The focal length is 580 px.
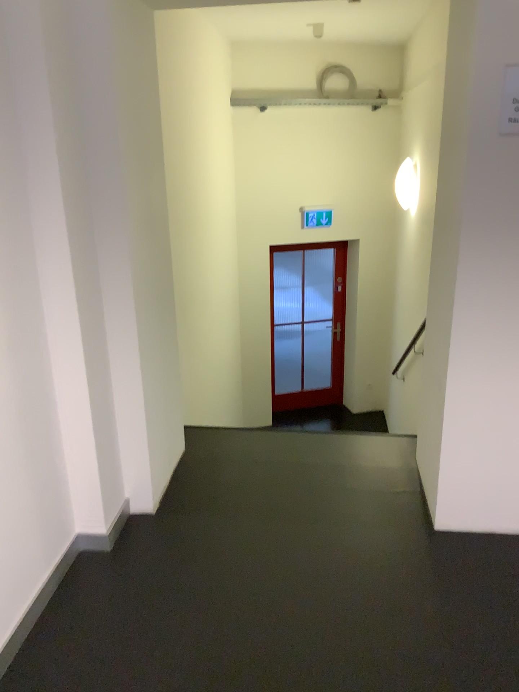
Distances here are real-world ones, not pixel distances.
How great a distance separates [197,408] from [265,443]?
1.08 meters

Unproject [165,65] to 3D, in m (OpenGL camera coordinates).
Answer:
(-0.60, 1.75, -3.67)

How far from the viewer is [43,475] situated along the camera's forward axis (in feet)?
6.78

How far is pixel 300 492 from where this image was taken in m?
2.72

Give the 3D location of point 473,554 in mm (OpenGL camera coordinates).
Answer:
(855, -859, -2289)

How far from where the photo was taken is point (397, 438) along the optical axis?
3264 millimetres

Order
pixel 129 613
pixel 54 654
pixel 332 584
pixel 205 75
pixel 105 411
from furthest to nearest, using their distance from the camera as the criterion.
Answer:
pixel 205 75
pixel 105 411
pixel 332 584
pixel 129 613
pixel 54 654

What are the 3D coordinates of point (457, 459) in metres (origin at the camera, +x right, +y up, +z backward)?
(0.80, -0.49, -2.33)

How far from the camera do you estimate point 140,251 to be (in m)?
2.40

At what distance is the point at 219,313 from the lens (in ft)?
13.8

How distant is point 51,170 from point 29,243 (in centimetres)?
25

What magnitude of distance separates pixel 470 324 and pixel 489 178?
52 cm

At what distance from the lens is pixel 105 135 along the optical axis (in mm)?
2146

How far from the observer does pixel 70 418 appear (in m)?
2.17

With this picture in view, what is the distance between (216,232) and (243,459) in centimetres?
183

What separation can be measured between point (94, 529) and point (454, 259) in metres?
1.76

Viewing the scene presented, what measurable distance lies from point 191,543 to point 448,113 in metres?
2.01

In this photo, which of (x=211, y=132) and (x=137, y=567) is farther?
(x=211, y=132)

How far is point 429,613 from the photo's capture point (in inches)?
79.1

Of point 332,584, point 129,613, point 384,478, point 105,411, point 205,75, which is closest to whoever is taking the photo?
point 129,613

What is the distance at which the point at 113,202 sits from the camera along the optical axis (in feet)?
7.36

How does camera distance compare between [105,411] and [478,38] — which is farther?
[105,411]

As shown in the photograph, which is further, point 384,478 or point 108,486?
point 384,478
